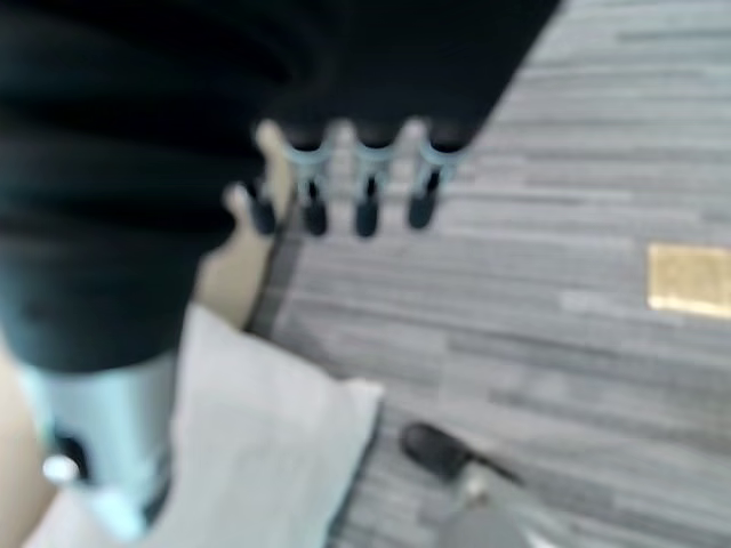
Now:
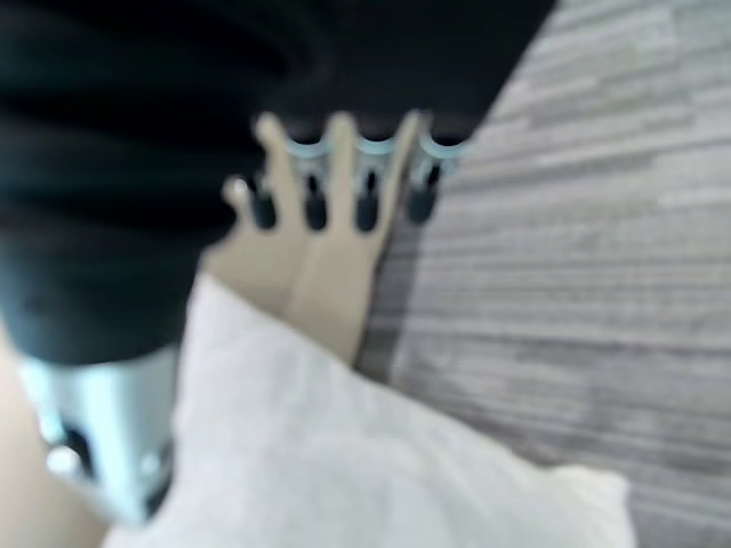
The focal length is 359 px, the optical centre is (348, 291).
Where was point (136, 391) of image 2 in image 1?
on the gripper
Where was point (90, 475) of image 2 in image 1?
on the gripper
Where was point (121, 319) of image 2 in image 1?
on the gripper
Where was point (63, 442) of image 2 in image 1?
on the gripper
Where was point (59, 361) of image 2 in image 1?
on the gripper
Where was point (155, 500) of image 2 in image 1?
on the gripper
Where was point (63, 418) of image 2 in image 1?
on the gripper
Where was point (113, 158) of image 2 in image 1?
on the gripper
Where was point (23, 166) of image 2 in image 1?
on the gripper
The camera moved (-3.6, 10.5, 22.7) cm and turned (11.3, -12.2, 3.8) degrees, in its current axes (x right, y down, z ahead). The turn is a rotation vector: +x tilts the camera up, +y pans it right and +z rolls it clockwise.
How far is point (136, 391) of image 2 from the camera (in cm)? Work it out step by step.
Same point in image 1: it moves with the camera, so can't triangulate
Depth by eye ~ 7.5 cm
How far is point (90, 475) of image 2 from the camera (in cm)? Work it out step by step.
Same point in image 1: it moves with the camera, so can't triangulate
Depth by eye ~ 8.4 cm
